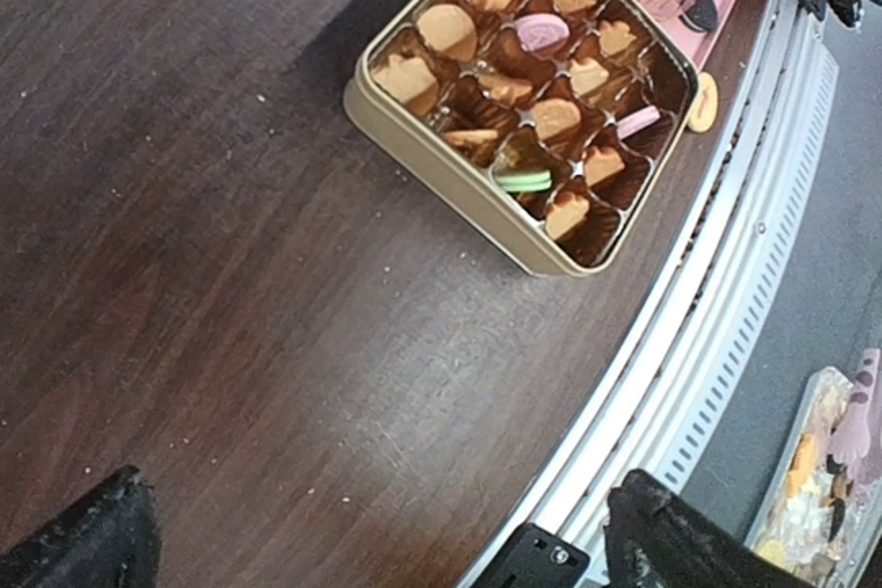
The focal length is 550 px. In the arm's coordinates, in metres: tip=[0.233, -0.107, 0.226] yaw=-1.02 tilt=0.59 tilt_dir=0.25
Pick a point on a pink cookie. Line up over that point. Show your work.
Pink cookie: at (543, 31)
Where the gripper would land: (307, 367)
Offset right in the image ≈ 0.134 m
Offset up in the image ≈ 0.201 m
Image right, in the arm's axes = (cos(yaw), sin(yaw)) = (cos(-1.02), sin(-1.02)) = (0.523, -0.852)
Image up, in the arm's axes = (-sin(yaw), cos(yaw)) = (0.852, 0.523)
Move = offset right × image right + offset up × image up = 0.134 × (0.523, -0.852) + 0.201 × (0.852, 0.523) = (0.241, -0.009) m
Target = tip + move = (0.233, -0.107) + (0.241, -0.009) = (0.474, -0.116) m
Distance to move = √(0.241² + (-0.009)²) = 0.241 m
Already lined up (within 0.02 m)? 0.241 ≥ 0.02, so no
